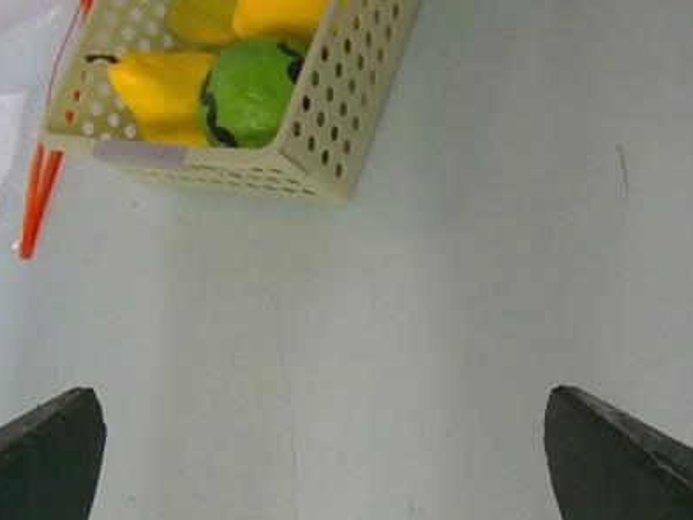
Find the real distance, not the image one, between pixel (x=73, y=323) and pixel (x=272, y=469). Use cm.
About 21.5 centimetres.

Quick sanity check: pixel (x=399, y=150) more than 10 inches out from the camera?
Yes

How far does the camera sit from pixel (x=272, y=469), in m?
0.409 metres.

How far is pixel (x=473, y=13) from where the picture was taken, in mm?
Around 460 millimetres.

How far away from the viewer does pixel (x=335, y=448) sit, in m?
0.395 metres or so.

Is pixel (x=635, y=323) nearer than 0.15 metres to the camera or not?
No

